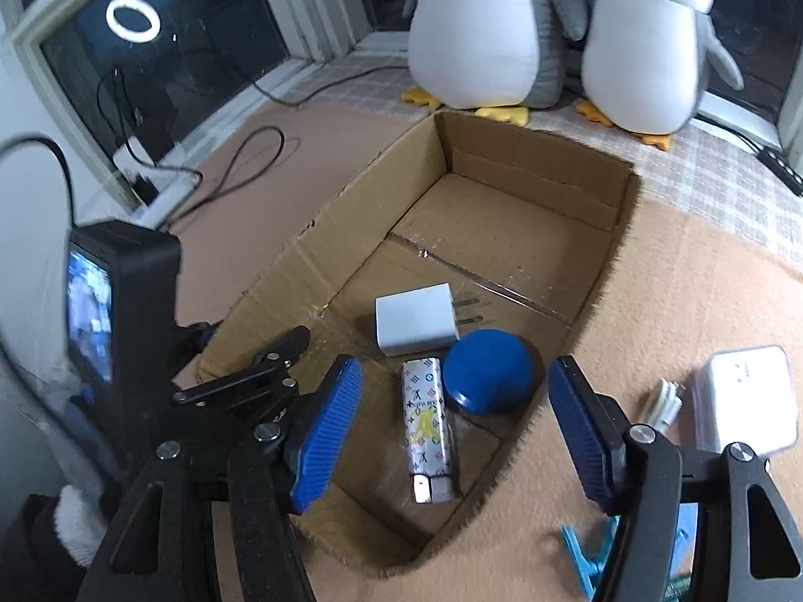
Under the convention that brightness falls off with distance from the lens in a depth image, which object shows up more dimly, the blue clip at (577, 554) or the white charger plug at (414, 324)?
the white charger plug
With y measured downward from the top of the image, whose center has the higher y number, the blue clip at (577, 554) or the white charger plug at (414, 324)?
the blue clip
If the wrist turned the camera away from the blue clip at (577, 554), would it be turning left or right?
left
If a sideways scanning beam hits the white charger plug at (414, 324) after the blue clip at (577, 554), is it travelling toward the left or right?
left
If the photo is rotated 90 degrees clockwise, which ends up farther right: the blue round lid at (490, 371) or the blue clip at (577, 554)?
the blue round lid
